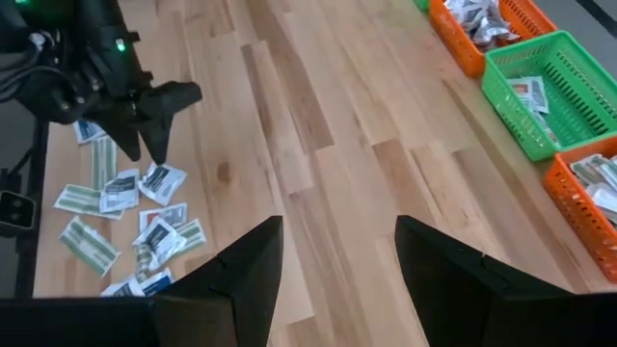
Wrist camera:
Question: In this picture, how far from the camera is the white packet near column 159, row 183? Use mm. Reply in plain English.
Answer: The z-distance from the camera to the white packet near column 159, row 183 is 413 mm.

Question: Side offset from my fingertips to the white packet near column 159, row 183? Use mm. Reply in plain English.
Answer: For the fingers to line up with the white packet near column 159, row 183, the hand should shift 217 mm left.

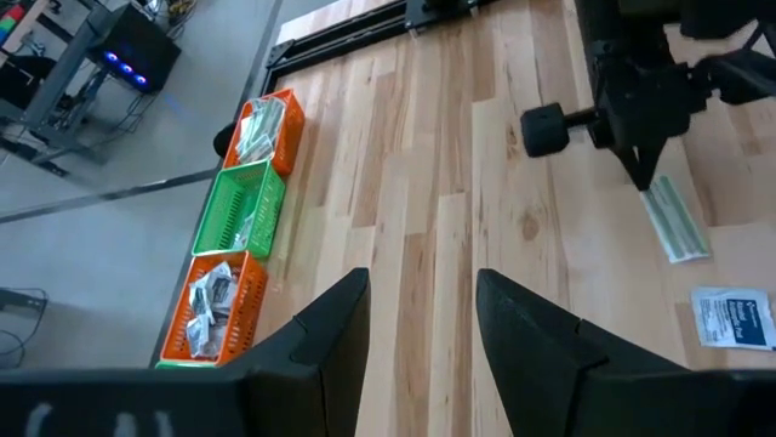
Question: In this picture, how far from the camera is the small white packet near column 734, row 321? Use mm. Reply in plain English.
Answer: The z-distance from the camera to the small white packet near column 734, row 321 is 319 mm.

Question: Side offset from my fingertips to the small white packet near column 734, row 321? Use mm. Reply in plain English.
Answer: For the fingers to line up with the small white packet near column 734, row 321, the hand should shift 271 mm right.

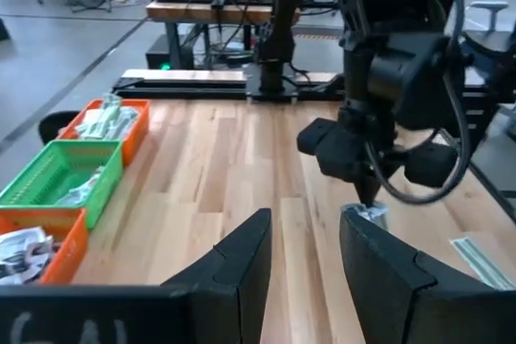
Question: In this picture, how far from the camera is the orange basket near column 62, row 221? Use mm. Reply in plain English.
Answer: The z-distance from the camera to the orange basket near column 62, row 221 is 385 mm.

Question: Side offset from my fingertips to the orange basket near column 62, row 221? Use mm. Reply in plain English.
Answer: For the fingers to line up with the orange basket near column 62, row 221, the hand should shift 289 mm left.

